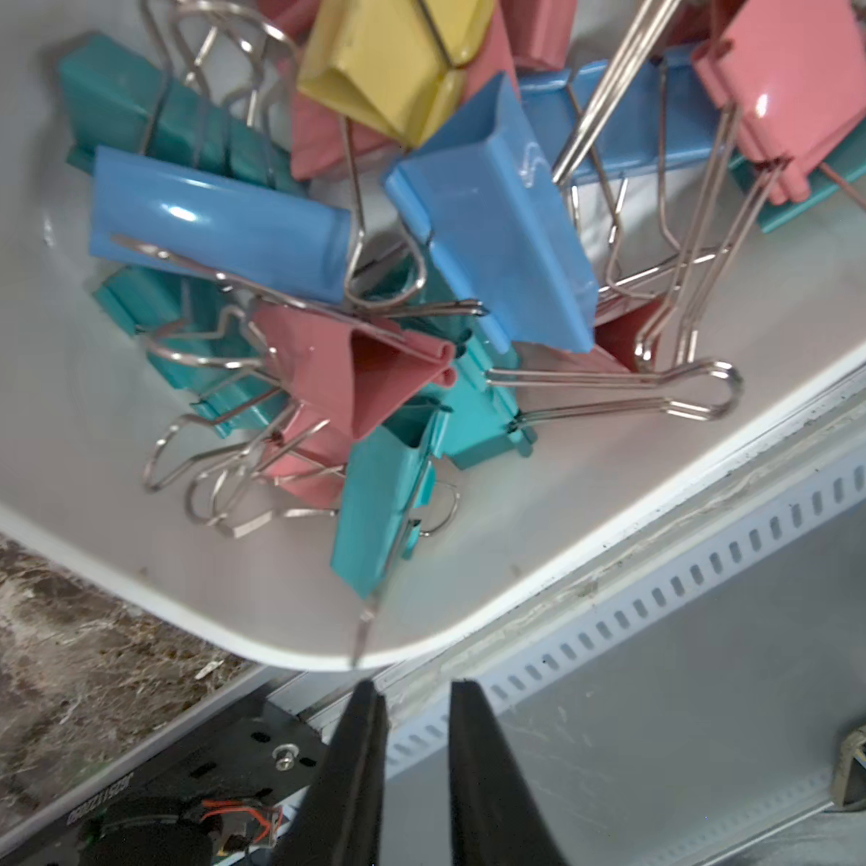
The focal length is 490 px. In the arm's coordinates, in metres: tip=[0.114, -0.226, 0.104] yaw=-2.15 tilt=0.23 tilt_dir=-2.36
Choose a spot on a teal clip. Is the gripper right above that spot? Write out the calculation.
Teal clip: pixel (382, 494)
Spot straight below the gripper: (381, 546)
Offset right in the image: about 0.001 m
Offset up in the image: about 0.014 m
Image right, in the arm's axes = (cos(yaw), sin(yaw)) = (cos(-2.15), sin(-2.15)) = (-0.547, -0.837)
Image up, in the arm's axes = (-sin(yaw), cos(yaw)) = (0.837, -0.547)
Move = offset right * image right + offset up * image up = 0.001 * (-0.547, -0.837) + 0.014 * (0.837, -0.547) = (0.011, -0.008) m
New position = tip + move = (0.114, -0.226) + (0.011, -0.008) = (0.125, -0.234) m
Distance to move = sqrt(0.011^2 + (-0.008)^2) = 0.014 m
Lined up (within 0.02 m)? 0.014 < 0.02, so yes
